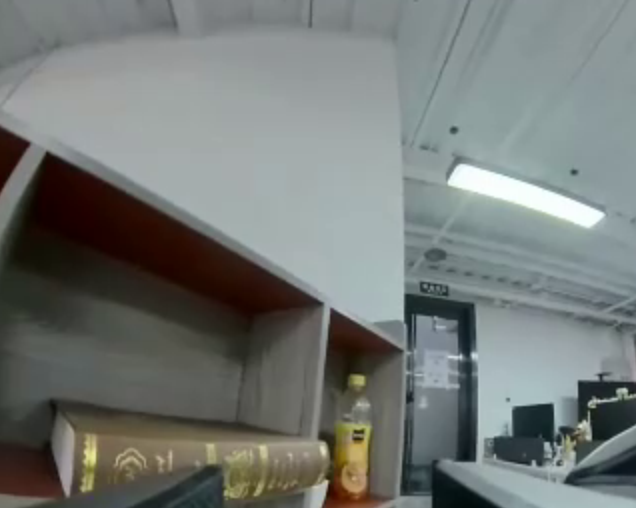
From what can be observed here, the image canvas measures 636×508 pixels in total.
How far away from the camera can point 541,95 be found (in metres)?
1.504

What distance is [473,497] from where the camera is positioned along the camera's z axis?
7.0 centimetres

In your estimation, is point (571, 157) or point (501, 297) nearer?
point (571, 157)

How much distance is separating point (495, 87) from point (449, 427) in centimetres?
324.3

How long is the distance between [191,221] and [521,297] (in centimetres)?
403.3

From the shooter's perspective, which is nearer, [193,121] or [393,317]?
[393,317]

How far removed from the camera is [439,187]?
227.4cm

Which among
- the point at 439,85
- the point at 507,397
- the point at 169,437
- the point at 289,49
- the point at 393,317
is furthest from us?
the point at 507,397

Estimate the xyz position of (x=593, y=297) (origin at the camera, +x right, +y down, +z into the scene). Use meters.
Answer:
(3.687, 0.391, 3.185)

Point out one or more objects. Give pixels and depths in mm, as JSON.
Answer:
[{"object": "book", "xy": [189, 459], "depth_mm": 152}]

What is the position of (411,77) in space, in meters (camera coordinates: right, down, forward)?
(0.514, -1.028, 1.631)

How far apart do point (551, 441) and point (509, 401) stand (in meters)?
1.010

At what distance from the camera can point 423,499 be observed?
7.924ft

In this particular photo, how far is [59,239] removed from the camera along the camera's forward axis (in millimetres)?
252

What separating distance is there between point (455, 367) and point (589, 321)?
242.0 cm

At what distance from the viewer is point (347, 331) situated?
44.5cm

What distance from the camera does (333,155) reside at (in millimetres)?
951

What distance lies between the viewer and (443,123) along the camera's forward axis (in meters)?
1.848
